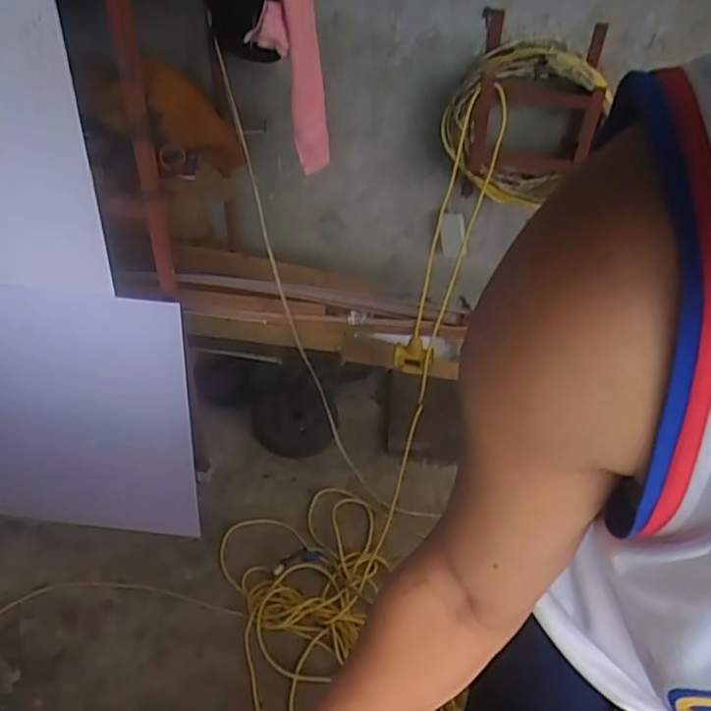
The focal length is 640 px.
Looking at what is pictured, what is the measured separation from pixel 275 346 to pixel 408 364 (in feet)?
0.948

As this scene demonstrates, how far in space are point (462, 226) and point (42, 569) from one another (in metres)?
1.270

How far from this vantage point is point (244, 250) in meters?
1.703

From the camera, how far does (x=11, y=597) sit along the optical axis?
4.555 ft

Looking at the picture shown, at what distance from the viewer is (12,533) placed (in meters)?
1.491

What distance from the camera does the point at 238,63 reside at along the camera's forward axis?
1331mm

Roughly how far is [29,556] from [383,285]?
1069 millimetres

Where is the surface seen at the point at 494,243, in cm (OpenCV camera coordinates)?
(35.7, -28.9, 163.9)

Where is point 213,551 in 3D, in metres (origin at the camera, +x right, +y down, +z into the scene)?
(-0.321, 0.444, 1.446)

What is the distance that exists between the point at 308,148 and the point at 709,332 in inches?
44.62

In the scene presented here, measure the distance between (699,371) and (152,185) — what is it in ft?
3.508

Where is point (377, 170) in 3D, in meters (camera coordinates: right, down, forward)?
(0.055, -0.459, 1.583)

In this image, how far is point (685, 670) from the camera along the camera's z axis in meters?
0.316

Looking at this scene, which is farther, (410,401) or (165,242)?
(410,401)

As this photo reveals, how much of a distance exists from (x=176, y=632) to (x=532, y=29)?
1416 mm

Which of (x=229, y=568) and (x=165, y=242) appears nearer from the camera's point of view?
(x=165, y=242)

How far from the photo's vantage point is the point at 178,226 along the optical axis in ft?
4.990

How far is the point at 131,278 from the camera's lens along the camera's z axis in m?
1.456

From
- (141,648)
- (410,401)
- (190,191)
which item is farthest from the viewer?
(410,401)

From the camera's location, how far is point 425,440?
161.3 cm

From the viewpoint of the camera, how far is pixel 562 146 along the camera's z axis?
138.9 cm

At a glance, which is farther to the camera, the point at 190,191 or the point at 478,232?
the point at 478,232

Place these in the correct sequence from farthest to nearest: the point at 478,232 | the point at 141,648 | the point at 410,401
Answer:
the point at 410,401
the point at 478,232
the point at 141,648
